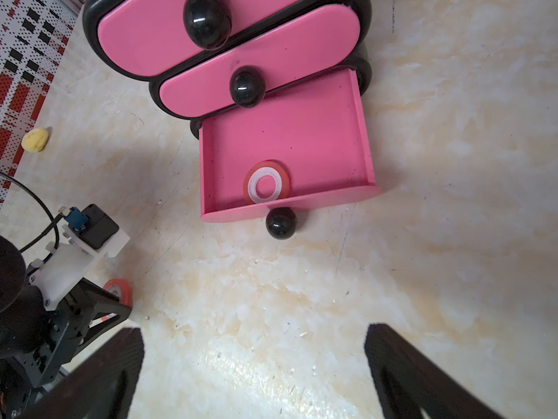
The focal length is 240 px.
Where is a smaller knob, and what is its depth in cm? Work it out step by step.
Pixel: (247, 83)
Edge pixels: (230, 86), (265, 86)
Span in the image = 265 - 230 = 35 px
Physical span ≈ 2.9 cm
Distance = focal length × physical span / span in the image = 240 × 2.9 / 35 = 19.9 cm
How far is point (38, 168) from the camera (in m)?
0.541
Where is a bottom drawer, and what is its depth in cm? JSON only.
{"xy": [305, 130], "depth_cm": 27.3}
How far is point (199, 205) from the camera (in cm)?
32.2
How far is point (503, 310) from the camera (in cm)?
17.9
